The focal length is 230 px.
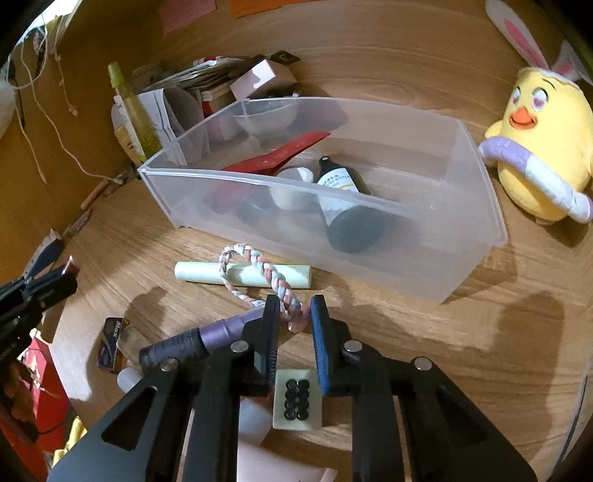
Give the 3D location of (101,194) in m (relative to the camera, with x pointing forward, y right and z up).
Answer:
(0.337, -0.394, 0.108)

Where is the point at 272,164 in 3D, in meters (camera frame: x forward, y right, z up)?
(0.199, -0.019, 0.075)

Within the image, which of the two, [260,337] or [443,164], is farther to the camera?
[443,164]

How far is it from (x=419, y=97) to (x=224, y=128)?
267mm

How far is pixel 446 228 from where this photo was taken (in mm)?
82

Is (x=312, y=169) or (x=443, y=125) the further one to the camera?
(x=312, y=169)

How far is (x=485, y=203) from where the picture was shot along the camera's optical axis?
9.1cm

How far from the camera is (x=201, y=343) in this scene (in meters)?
0.12

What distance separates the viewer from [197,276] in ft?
0.53

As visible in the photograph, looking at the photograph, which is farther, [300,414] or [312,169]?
[312,169]

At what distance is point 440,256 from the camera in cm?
9.8

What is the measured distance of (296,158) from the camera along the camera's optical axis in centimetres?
26.2

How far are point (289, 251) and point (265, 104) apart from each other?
0.618 feet

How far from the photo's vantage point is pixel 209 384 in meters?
0.06

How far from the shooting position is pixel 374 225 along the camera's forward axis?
103 millimetres

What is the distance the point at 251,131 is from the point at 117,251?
0.23 metres

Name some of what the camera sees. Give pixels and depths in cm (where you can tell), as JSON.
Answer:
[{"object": "braided hair tie", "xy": [259, 274]}, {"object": "red card", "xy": [282, 156], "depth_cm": 20.3}, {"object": "clear plastic bin", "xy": [408, 260]}]

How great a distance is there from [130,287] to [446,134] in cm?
34.1
